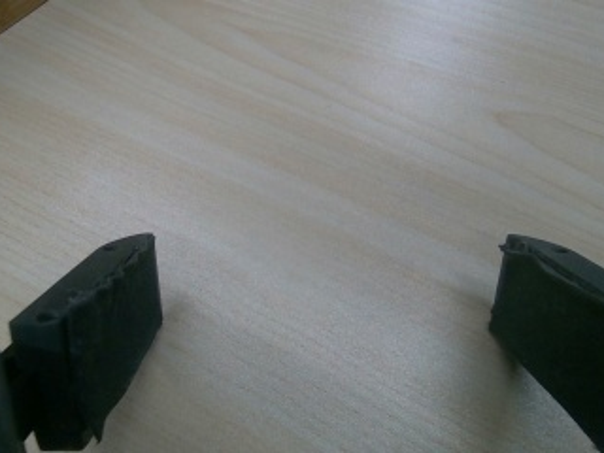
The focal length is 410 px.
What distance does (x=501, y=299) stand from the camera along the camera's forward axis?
0.282 feet

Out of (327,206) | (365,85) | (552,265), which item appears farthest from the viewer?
(365,85)

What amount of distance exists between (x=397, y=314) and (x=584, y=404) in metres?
0.043

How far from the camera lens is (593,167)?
0.419 feet

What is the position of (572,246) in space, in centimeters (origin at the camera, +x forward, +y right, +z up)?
(11.5, 7.4, -0.5)

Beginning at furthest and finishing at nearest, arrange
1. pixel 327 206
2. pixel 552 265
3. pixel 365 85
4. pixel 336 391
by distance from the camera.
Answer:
pixel 365 85, pixel 327 206, pixel 336 391, pixel 552 265

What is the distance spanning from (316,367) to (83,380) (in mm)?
53

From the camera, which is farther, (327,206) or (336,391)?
(327,206)

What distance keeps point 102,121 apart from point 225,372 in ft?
0.295

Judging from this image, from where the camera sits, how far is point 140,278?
0.252ft

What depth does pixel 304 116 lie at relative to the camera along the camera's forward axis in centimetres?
13.4

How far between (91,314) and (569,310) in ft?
0.252

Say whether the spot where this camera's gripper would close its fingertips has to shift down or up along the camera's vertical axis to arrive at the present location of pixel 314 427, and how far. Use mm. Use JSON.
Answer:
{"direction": "down", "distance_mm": 38}

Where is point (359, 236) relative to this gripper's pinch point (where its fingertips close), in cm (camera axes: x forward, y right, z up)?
(0.1, 1.1, 0.4)

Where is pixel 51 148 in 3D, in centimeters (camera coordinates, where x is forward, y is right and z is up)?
(12.5, -7.8, 2.4)

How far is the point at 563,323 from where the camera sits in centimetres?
7.0

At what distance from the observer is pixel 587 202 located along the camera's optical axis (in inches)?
4.78

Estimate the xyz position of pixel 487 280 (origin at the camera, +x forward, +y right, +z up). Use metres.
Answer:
(0.109, 0.049, -0.014)

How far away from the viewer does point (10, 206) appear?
11.4 cm

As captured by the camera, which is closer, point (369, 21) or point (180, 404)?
point (180, 404)

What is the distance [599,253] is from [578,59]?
8.0 cm

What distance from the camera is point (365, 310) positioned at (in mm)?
104

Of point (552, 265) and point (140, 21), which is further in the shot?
point (140, 21)

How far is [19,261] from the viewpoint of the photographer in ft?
0.350

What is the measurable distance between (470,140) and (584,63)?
6.0 centimetres

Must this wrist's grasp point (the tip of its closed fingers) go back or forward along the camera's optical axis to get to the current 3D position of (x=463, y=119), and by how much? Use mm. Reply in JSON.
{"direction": "forward", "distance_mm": 23}

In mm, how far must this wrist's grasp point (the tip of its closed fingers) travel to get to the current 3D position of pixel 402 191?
31
